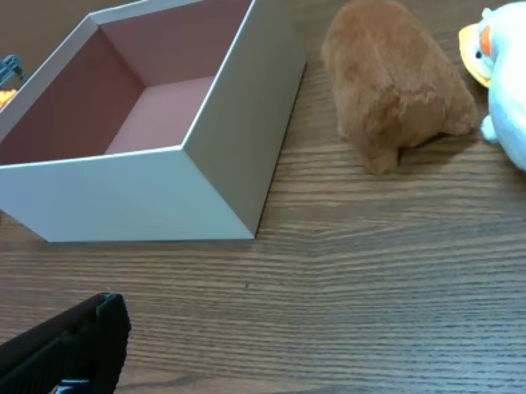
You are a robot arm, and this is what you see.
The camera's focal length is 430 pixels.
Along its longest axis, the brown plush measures 4.0 in.
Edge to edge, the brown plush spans 2.7 in.
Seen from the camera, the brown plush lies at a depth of 9.6 in.
